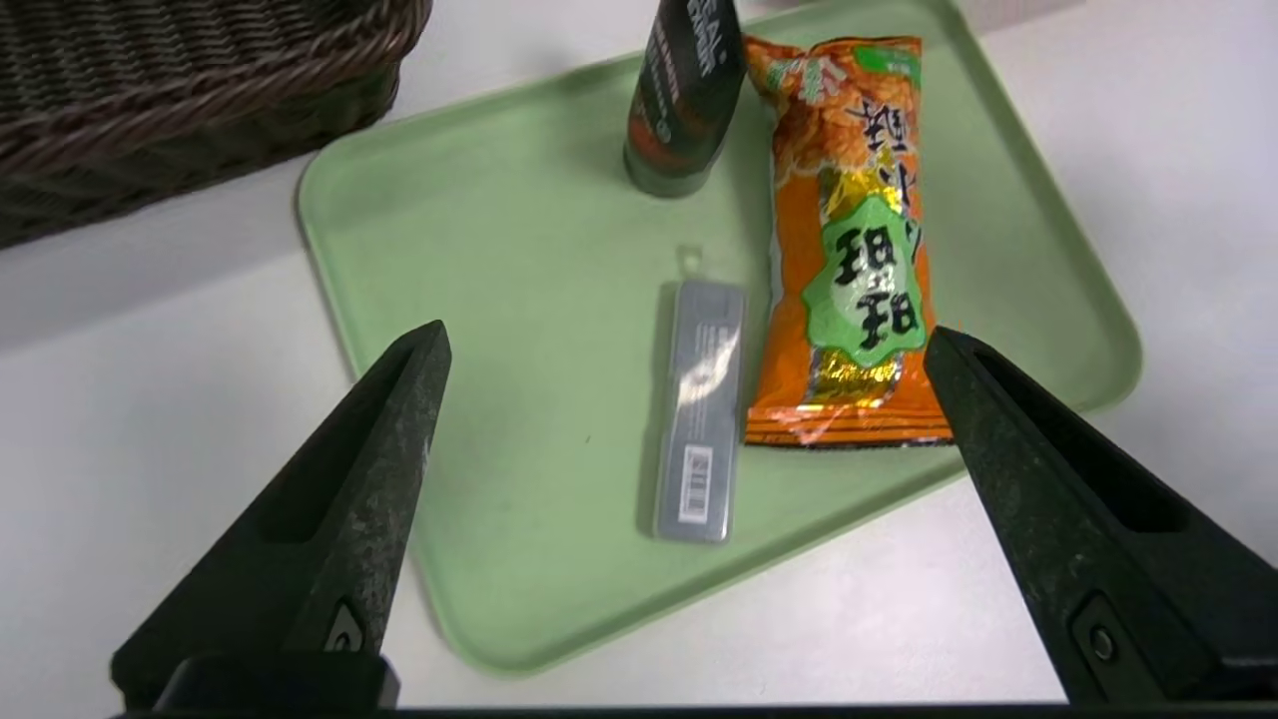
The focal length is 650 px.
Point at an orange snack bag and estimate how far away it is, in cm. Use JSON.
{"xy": [845, 387], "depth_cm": 29.0}
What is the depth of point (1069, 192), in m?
0.371
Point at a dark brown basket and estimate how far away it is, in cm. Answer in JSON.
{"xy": [166, 93], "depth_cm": 22.4}
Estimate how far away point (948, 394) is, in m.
0.116
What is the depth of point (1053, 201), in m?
0.362
